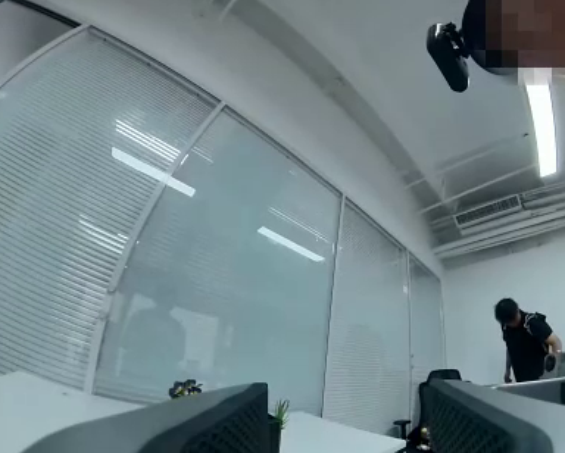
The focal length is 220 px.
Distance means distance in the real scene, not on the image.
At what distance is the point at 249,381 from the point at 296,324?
382 millimetres

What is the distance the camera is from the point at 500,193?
222.6 cm

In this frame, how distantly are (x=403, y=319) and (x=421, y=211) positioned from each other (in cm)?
180.1

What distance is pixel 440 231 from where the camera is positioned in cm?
297.3

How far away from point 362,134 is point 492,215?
189.2 centimetres

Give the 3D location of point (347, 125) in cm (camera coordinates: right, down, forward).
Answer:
(64.6, -111.9, 232.6)

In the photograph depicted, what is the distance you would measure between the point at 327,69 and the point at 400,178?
165.6 cm

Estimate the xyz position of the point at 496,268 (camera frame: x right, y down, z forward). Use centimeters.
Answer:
(291.8, 45.5, 210.6)

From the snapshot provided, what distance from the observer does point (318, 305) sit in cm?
125.3

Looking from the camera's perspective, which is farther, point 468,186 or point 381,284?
point 468,186

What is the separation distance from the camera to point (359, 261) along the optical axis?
63.83 inches

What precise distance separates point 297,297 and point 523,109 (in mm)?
2913

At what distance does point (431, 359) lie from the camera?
1.742 m

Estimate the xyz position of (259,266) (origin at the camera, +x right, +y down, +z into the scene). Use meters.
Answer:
(-0.120, 0.202, 1.154)

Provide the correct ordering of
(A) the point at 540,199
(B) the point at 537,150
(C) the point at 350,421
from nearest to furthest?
1. (C) the point at 350,421
2. (B) the point at 537,150
3. (A) the point at 540,199

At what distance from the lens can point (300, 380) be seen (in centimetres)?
98.8

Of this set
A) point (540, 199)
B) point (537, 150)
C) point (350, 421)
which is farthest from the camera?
point (540, 199)

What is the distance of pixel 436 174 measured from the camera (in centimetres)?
239.5

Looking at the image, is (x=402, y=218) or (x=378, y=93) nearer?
(x=378, y=93)

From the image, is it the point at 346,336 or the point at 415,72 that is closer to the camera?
the point at 346,336

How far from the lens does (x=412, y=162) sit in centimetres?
259.8

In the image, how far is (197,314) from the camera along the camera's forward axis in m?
0.906

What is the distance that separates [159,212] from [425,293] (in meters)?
2.624
